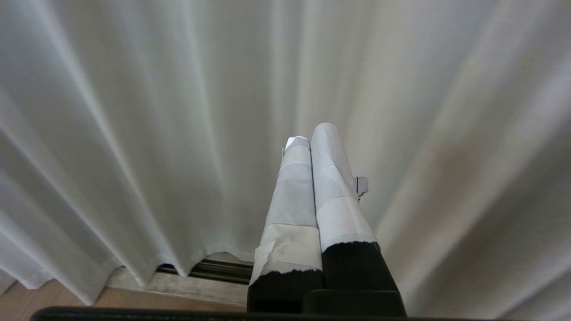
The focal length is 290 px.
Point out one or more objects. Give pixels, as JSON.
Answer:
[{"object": "pale sill", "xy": [178, 285]}, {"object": "hem", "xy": [224, 248]}]

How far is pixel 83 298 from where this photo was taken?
0.98 m
